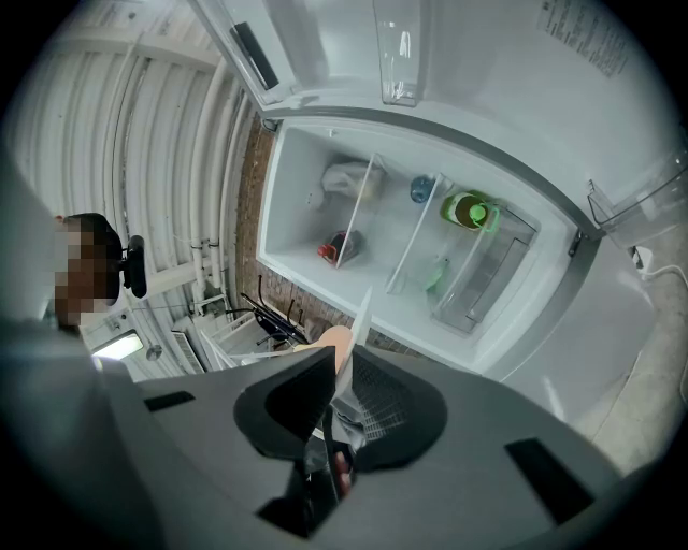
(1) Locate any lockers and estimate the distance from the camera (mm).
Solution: Can't see any lockers.
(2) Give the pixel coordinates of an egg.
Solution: No egg in this image.
(3) The green bottle seen at (470, 210) is less than 600 mm from camera, true? (Y/N)
Solution: Y.
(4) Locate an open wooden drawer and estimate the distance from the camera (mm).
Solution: Not in view.
